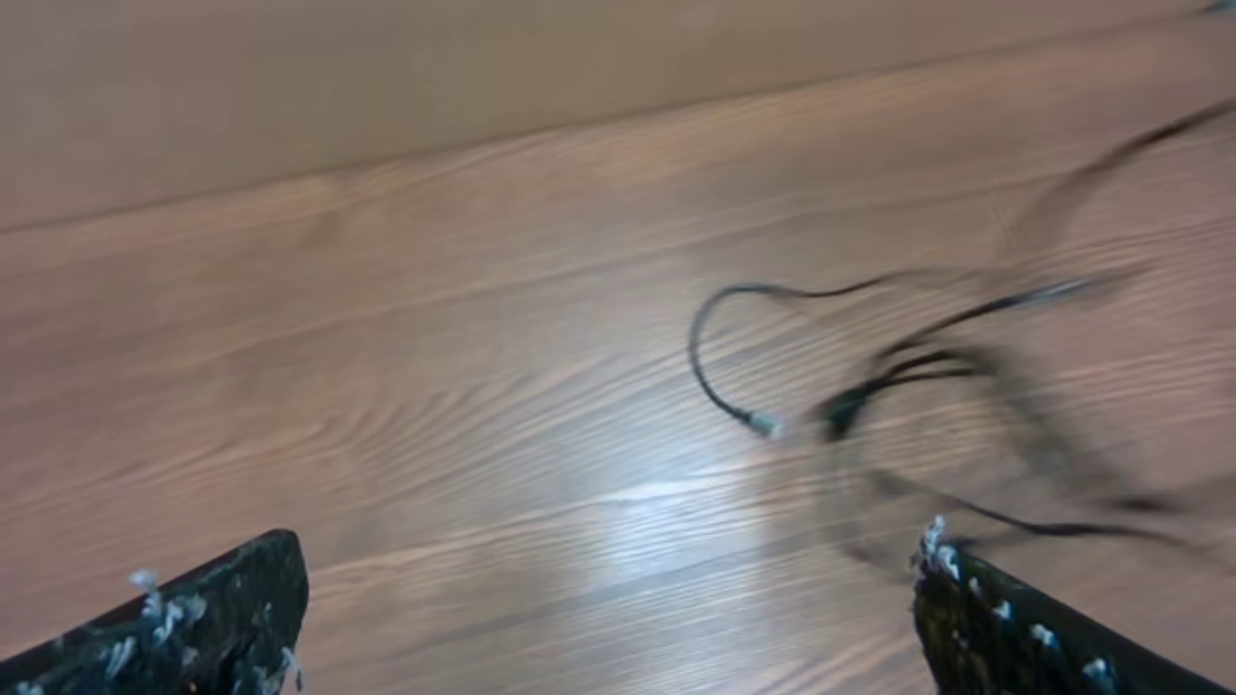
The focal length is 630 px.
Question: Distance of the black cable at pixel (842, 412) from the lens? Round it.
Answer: 57 centimetres

